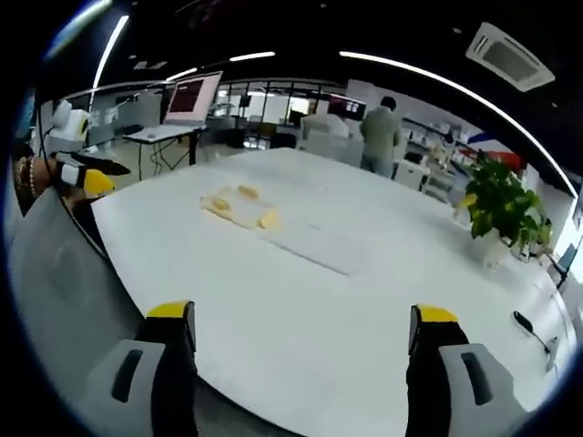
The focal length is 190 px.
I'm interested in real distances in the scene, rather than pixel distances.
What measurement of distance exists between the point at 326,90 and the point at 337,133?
3.916 metres

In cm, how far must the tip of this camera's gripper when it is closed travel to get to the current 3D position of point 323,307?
13.6

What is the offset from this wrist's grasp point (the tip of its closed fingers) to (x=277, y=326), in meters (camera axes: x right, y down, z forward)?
(-0.037, 0.072, 0.081)

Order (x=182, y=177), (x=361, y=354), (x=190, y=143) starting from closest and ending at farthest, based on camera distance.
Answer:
(x=361, y=354) < (x=182, y=177) < (x=190, y=143)

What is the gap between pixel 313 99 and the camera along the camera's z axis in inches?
193.89

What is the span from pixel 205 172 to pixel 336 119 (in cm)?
208.7

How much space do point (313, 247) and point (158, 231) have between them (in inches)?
12.13

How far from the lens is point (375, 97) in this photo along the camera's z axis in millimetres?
4573

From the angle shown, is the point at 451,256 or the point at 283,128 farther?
the point at 283,128

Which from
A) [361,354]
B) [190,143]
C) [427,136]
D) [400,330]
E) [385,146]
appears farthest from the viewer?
[427,136]

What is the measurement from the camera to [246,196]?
463 millimetres

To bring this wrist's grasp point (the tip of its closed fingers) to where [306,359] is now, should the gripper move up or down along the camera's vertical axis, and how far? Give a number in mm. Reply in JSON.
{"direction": "down", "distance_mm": 99}

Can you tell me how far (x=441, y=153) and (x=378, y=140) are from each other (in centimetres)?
256.9

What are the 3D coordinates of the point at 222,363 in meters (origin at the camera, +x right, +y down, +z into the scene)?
(-0.080, 0.150, 0.151)

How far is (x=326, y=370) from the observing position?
0.543 ft

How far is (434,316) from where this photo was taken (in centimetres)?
7.6

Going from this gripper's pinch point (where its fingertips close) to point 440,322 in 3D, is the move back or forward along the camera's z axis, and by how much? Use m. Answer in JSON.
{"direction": "back", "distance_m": 0.058}

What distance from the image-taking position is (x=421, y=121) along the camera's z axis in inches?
172.12

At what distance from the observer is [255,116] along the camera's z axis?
16.823 feet

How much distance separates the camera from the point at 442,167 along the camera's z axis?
3416 mm

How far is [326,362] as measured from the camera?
17.3 cm

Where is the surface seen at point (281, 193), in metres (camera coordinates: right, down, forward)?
(-0.048, -0.081, 0.554)

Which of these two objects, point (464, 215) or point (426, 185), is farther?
point (426, 185)

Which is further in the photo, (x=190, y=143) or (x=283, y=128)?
(x=283, y=128)

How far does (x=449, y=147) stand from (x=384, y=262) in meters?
6.150

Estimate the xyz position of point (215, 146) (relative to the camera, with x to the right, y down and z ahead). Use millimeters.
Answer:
(-2181, -1980, 4457)

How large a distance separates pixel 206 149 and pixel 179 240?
15.308ft
